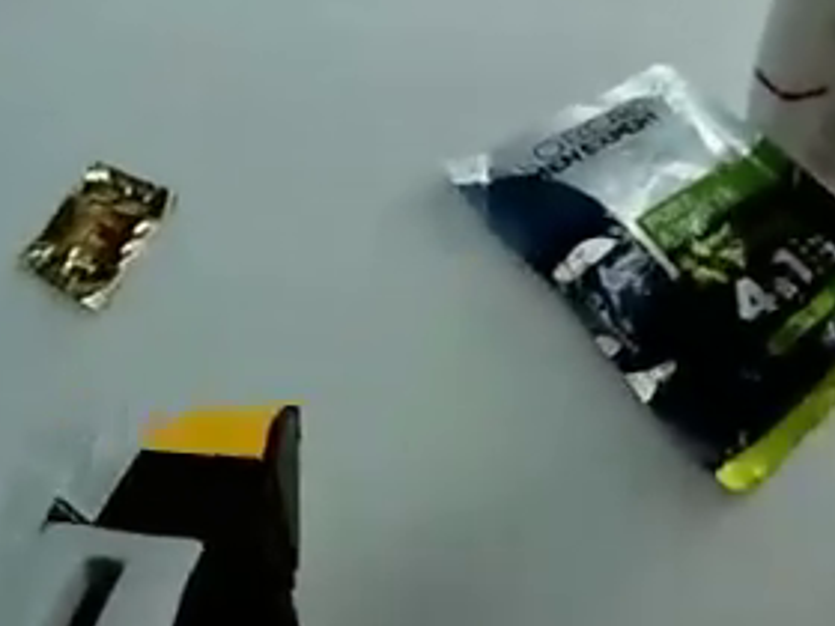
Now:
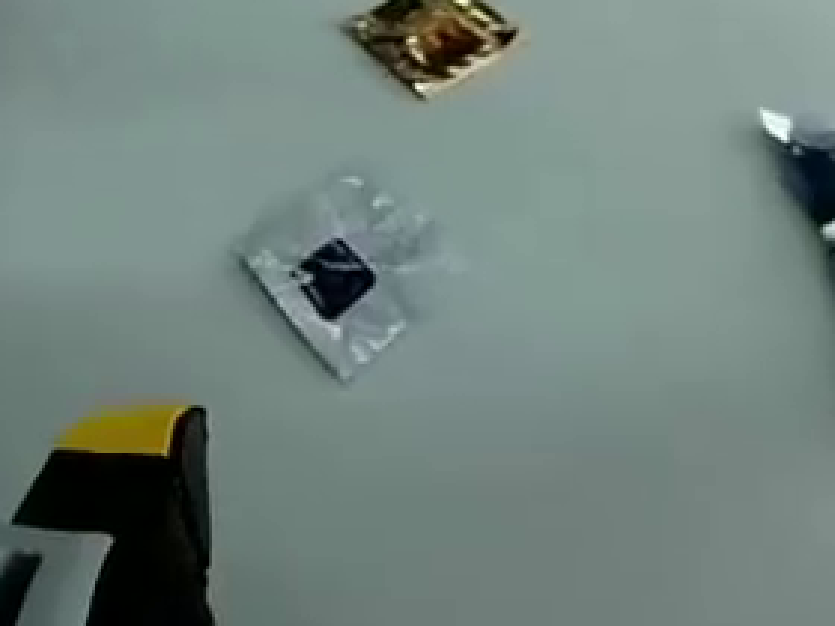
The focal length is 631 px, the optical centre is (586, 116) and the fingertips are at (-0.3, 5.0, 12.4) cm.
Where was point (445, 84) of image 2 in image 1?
[110, 286]
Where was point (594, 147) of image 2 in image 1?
[266, 292]
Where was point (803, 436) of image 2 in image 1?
[615, 534]
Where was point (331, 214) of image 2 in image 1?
[48, 474]
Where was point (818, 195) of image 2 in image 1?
[541, 234]
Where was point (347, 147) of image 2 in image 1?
[44, 396]
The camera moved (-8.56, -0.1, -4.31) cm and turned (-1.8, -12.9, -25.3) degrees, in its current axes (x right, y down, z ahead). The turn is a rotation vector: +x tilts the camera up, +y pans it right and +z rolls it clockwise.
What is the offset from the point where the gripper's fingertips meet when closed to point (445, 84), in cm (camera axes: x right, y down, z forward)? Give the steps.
Same point in image 1: (110, 286)
Lens distortion: too large to triangulate
Depth ≈ 26.6 cm
Right of the camera = (x − centre x) × depth / focal length = (445 − 586) × 26.6 / 631 = -5.9 cm
Down from the camera = (y − centre y) × depth / focal length = (84 − 116) × 26.6 / 631 = -1.3 cm
From the fingertips = (right, down, depth) − fingertips = (-5.9, -1.3, 26.6) − (-0.3, 5.0, 12.4) = (-5.6, -6.3, 14.2) cm
Is that point where the fingertips would close? no
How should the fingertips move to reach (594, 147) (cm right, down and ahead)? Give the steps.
Same point in image 1: (266, 292)
Lens distortion: too large to triangulate
Depth ≈ 26.1 cm
Right of the camera = (x − centre x) × depth / focal length = (594 − 586) × 26.1 / 631 = 0.3 cm
Down from the camera = (y − centre y) × depth / focal length = (147 − 116) × 26.1 / 631 = 1.3 cm
From the fingertips = (right, down, depth) − fingertips = (0.3, 1.3, 26.1) − (-0.3, 5.0, 12.4) = (0.6, -3.7, 13.7) cm
Is that point where the fingertips would close? no
